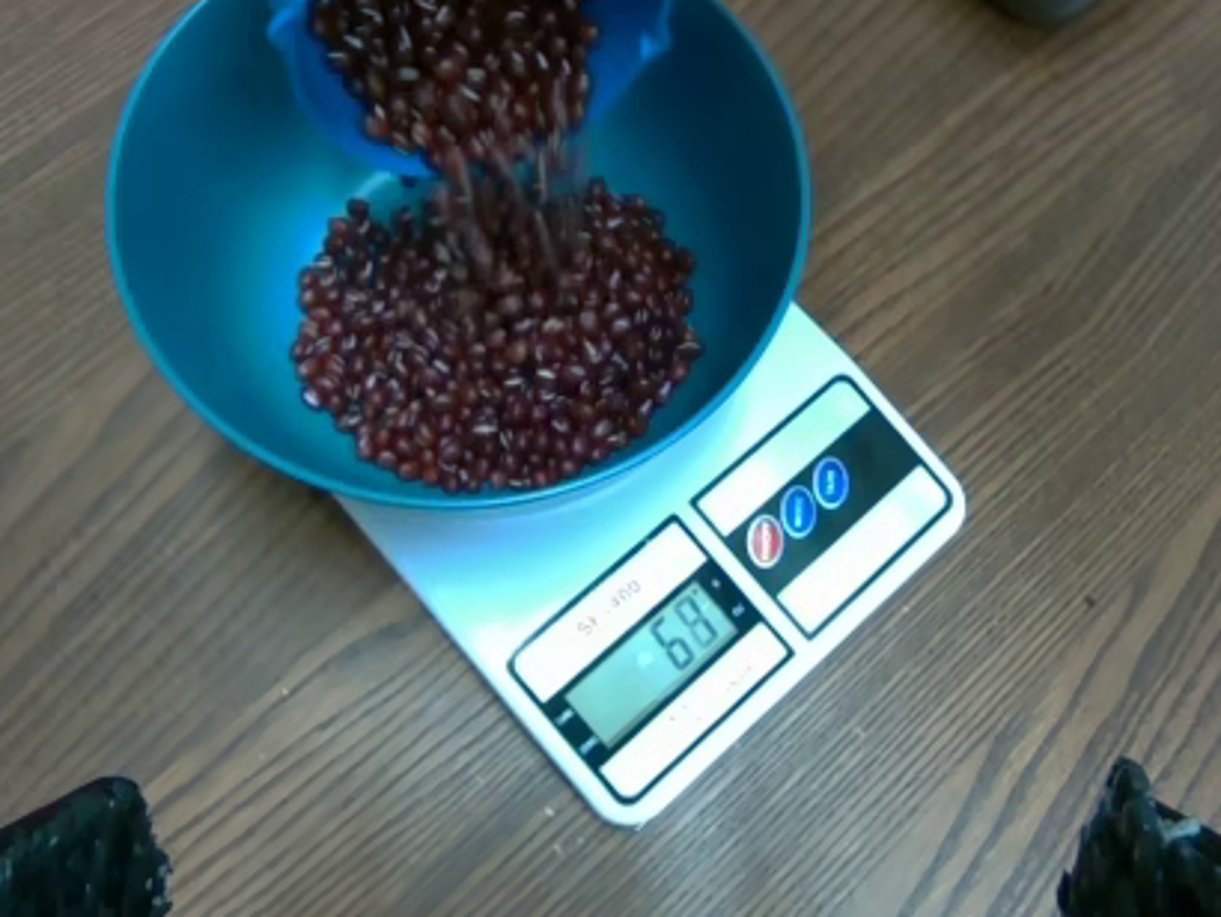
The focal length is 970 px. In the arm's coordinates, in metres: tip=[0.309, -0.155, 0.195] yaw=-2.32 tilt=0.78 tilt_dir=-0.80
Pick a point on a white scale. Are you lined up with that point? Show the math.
White scale: pixel (650, 596)
Spot straight below the gripper: (593, 821)
Offset right in the picture: about 0.015 m
Offset up in the picture: about 0.063 m
Picture right, in the arm's axes = (cos(yaw), sin(yaw)) = (cos(-2.32), sin(-2.32)) = (-0.681, -0.732)
Picture up, in the arm's axes = (-sin(yaw), cos(yaw)) = (0.732, -0.681)
Move = offset right * picture right + offset up * picture up = 0.015 * (-0.681, -0.732) + 0.063 * (0.732, -0.681) = (0.036, -0.054) m
New position = tip + move = (0.309, -0.155) + (0.036, -0.054) = (0.345, -0.209) m
Length of the move = sqrt(0.036^2 + (-0.054)^2) = 0.065 m
Lined up (within 0.02 m)? 0.065 >= 0.02, so no
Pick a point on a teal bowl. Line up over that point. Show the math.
Teal bowl: pixel (233, 180)
Spot straight below the gripper: (593, 821)
Offset right in the picture: about -0.106 m
Offset up in the picture: about 0.169 m
Picture right, in the arm's axes = (cos(yaw), sin(yaw)) = (cos(-2.32), sin(-2.32)) = (-0.681, -0.732)
Picture up, in the arm's axes = (-sin(yaw), cos(yaw)) = (0.732, -0.681)
Move = offset right * picture right + offset up * picture up = -0.106 * (-0.681, -0.732) + 0.169 * (0.732, -0.681) = (0.196, -0.037) m
New position = tip + move = (0.309, -0.155) + (0.196, -0.037) = (0.505, -0.192) m
Length of the move = sqrt(0.196^2 + (-0.037)^2) = 0.199 m
Already lined up (within 0.02 m)? 0.199 >= 0.02, so no
